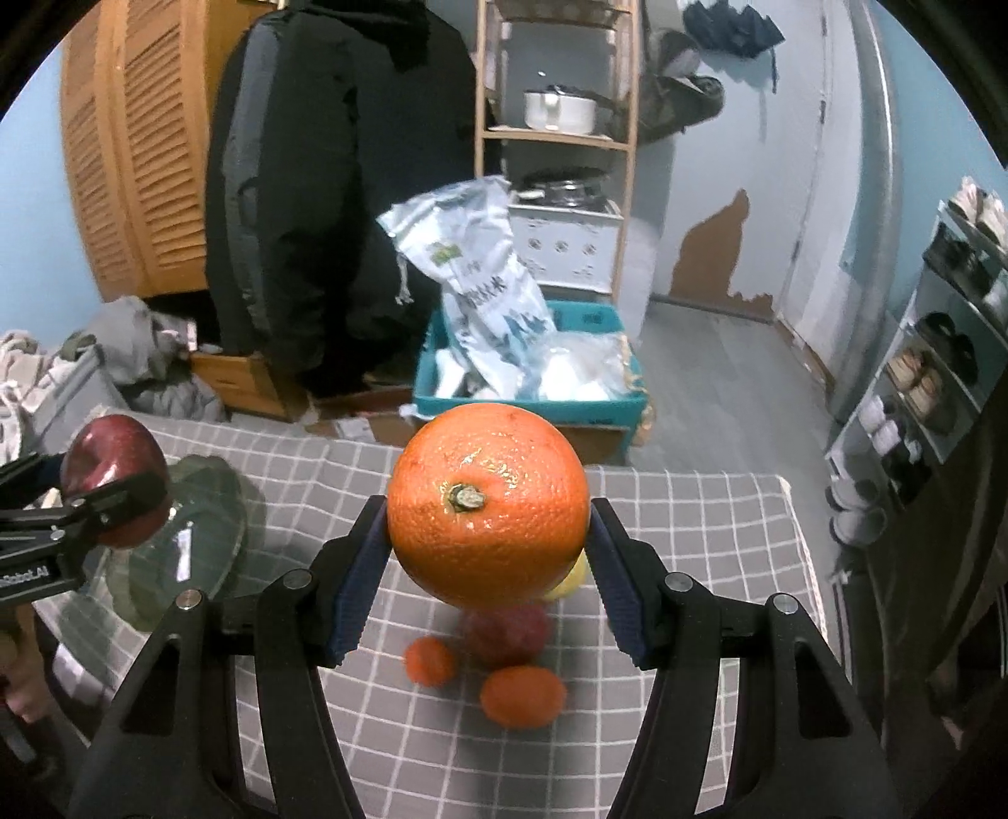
Would a stick that only spans the distance from the camera to the apple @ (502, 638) be long enough to touch the large orange @ (488, 490) from the camera? Answer: Yes.
If the gripper traveled in a straight line from the camera to each object, which trip would be shorter, the apple or the large orange @ (488, 490)? Answer: The large orange.
